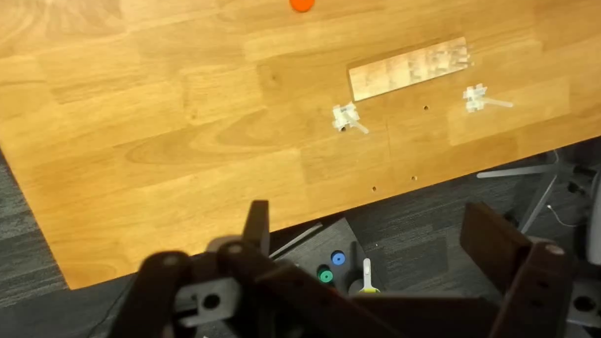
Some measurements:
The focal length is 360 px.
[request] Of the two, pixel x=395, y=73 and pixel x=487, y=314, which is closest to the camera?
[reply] pixel x=487, y=314
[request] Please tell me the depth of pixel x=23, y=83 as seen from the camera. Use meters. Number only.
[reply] 0.51
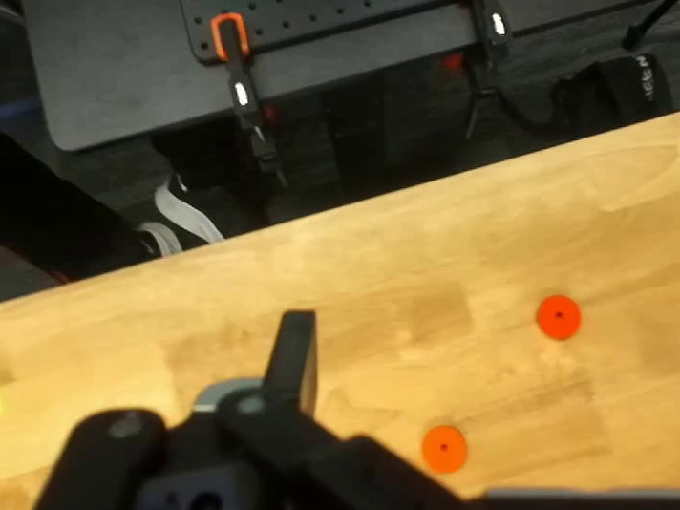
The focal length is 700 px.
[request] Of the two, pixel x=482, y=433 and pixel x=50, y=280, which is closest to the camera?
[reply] pixel x=482, y=433
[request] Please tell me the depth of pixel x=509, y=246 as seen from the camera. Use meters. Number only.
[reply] 0.62
